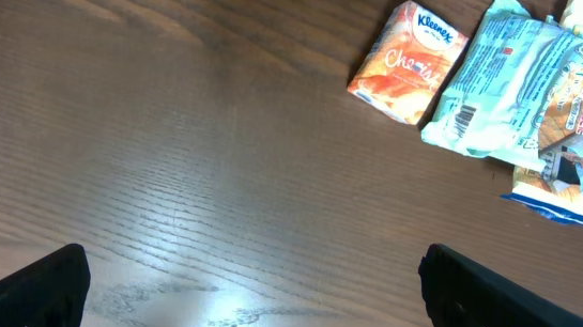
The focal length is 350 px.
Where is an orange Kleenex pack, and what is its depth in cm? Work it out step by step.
Position in the image: (418, 46)
Edge pixels: (380, 109), (437, 16)
Size in pixels = sqrt((437 - 380)^2 + (109 - 16)^2) = 109 px
Actual size: about 7.5 cm
Depth = focal length * actual size / size in pixels = 350 * 7.5 / 109 = 24.1 cm
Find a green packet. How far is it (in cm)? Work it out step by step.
Position in the image: (488, 119)
Edge pixels: (478, 157), (550, 23)
Size in pixels = sqrt((550 - 478)^2 + (157 - 23)^2) = 152 px
Actual size: about 10.8 cm
Depth = focal length * actual size / size in pixels = 350 * 10.8 / 152 = 24.9 cm
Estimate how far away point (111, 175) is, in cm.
26.3
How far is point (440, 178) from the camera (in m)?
0.285
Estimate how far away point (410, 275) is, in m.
0.291
